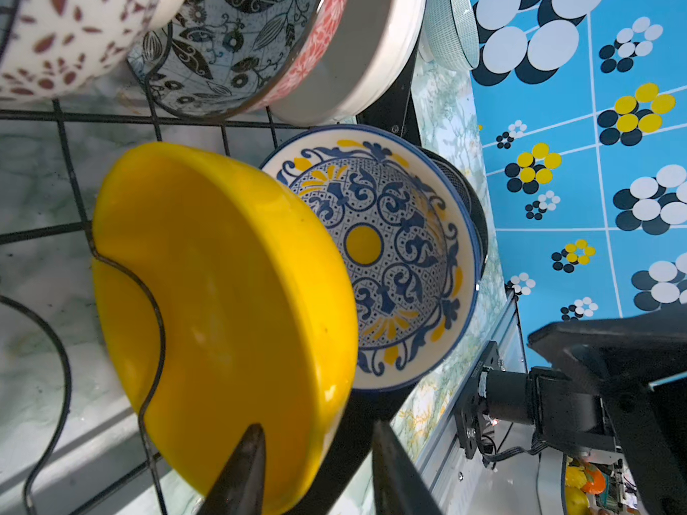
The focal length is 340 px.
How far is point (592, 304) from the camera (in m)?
0.647
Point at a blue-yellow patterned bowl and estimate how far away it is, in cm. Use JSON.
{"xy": [389, 208], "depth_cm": 19.2}
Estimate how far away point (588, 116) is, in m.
0.603
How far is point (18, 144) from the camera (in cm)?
13.1
